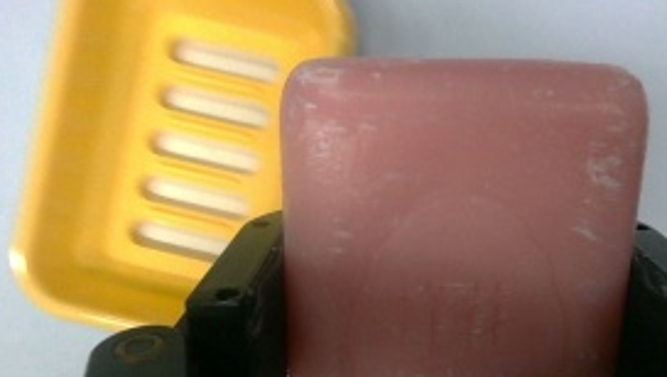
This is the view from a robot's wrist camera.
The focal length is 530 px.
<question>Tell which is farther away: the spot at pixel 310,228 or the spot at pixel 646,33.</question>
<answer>Probably the spot at pixel 646,33.</answer>
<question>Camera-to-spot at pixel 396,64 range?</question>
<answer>Around 6.4 cm.</answer>
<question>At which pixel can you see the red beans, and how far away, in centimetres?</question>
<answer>I don't see any red beans in this image.</answer>
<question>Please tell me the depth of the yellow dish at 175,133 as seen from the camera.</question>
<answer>It's about 20.5 cm away.</answer>
